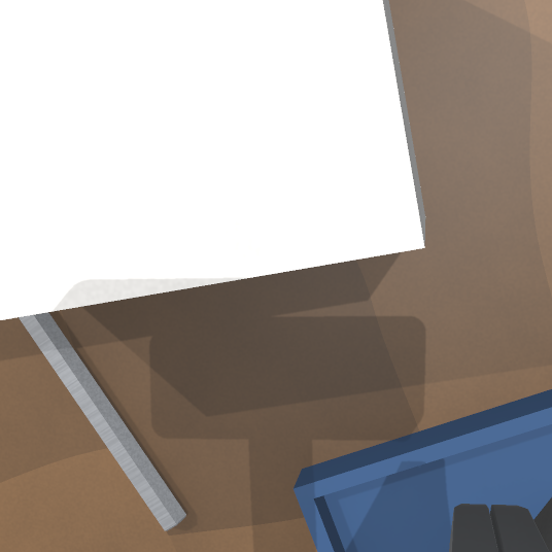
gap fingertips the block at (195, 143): 67mm.
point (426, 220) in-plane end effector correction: Left 5mm and up 17mm.
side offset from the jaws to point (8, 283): Left 65mm.
